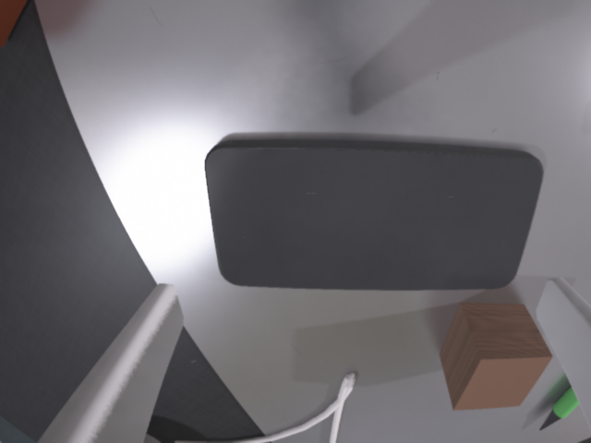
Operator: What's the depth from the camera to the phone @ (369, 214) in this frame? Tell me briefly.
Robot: Estimated at 0.160 meters.
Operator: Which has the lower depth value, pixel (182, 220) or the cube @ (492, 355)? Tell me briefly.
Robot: It's the cube @ (492, 355).
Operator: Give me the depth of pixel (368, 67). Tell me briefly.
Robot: Estimated at 0.139 meters.
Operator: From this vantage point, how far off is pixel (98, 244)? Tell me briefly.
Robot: That's 0.198 meters.
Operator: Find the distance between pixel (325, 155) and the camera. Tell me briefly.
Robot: Close to 0.150 meters.
